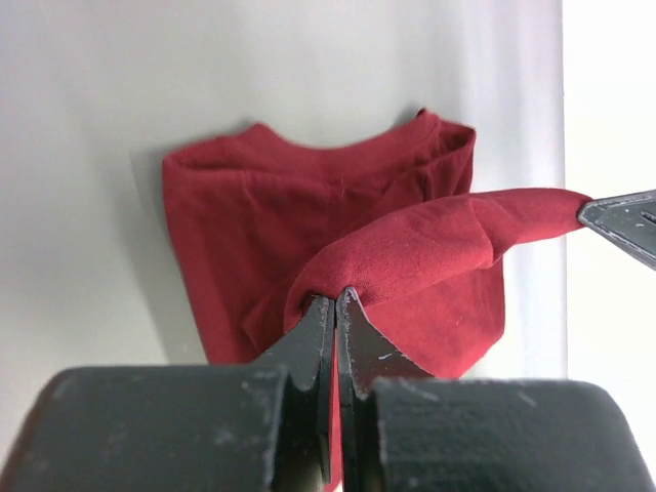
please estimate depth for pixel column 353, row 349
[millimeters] 88mm.
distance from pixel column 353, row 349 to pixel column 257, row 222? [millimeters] 138mm.
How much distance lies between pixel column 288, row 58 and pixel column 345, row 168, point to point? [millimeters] 75mm.
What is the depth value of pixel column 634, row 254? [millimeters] 268mm.
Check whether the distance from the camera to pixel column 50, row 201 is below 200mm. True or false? True.
